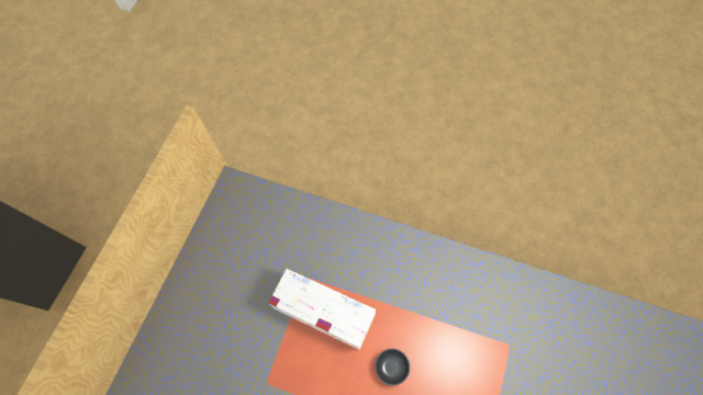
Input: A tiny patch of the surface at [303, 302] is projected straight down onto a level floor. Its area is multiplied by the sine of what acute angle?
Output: approximately 90 deg
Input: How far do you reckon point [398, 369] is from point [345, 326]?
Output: approximately 16.7 centimeters
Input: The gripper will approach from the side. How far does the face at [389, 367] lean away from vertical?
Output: approximately 89 deg
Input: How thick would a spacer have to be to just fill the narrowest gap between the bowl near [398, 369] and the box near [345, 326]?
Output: approximately 4.6 centimeters
